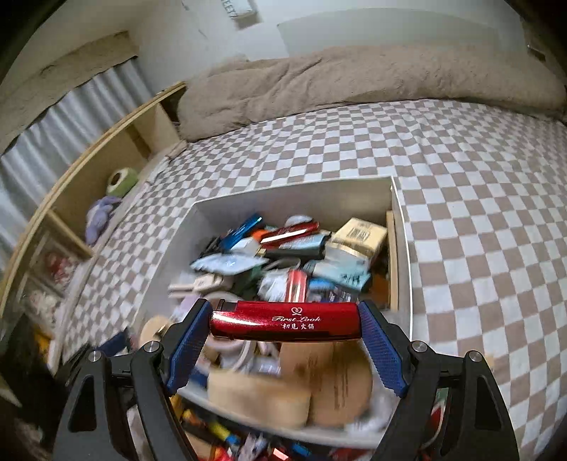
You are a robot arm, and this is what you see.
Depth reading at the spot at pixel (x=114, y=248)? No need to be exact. 559 mm
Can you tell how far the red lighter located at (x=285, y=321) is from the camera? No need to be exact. 109 mm
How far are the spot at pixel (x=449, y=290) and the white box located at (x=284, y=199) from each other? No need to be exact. 261 mm
